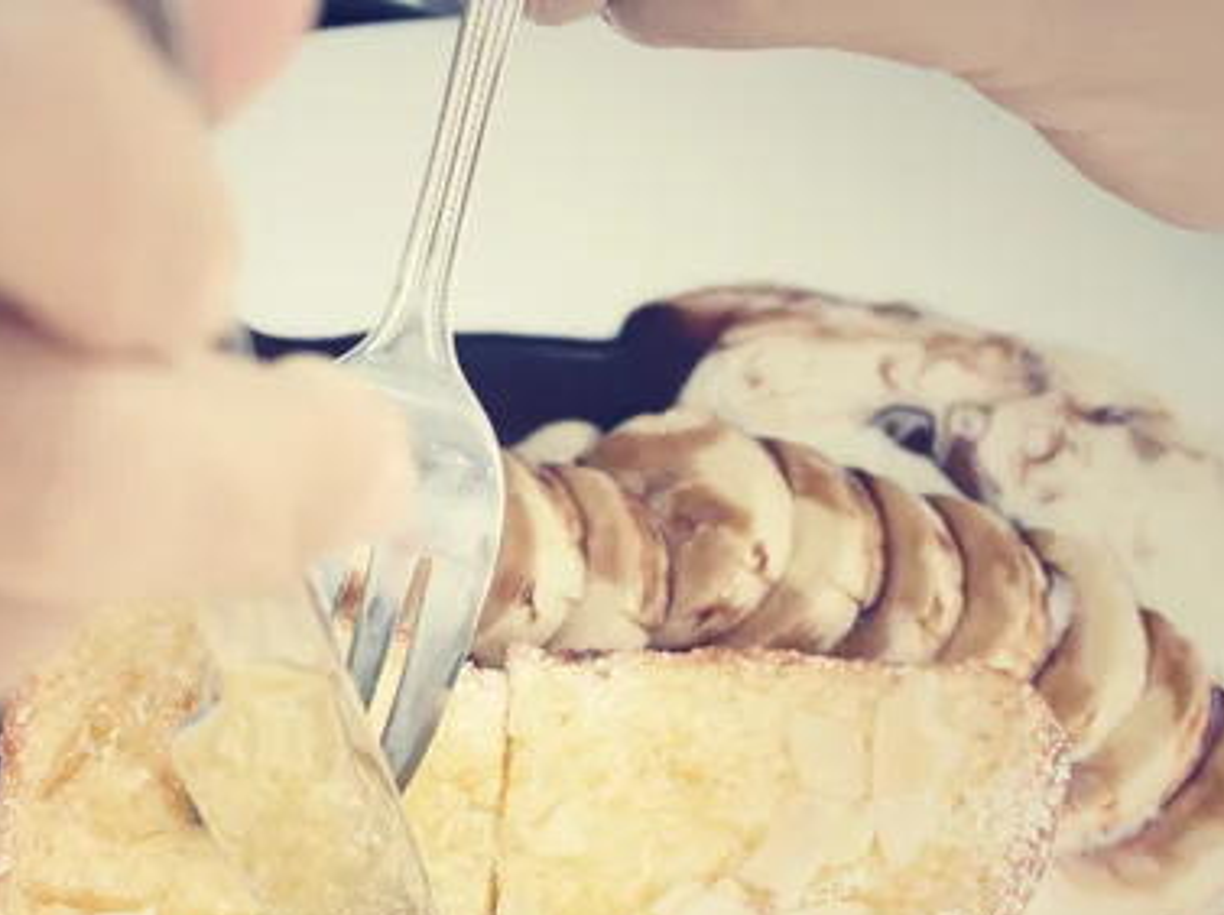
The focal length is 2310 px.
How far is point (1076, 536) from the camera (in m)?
0.266
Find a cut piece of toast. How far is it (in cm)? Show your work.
Pixel: (764, 806)
Opposite edges: (504, 819), (1056, 799)
Size in the image = √((1056 - 504)² + (819 - 799)²) = 552 px
Real size ≈ 5.6 cm
Depth = focal length × real size / size in the image = 2310 × 5.6 / 552 = 23.4 cm
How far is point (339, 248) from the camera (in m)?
0.267
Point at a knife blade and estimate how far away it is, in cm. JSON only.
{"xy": [303, 786], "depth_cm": 20.4}
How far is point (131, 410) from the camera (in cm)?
14.1
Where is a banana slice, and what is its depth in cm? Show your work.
Pixel: (706, 517)
Opposite edges: (667, 413), (741, 621)
Size in the image = √((741 - 667)² + (621 - 413)²) = 221 px
Real size ≈ 2.4 cm
Depth = focal length × real size / size in the image = 2310 × 2.4 / 221 = 25.1 cm
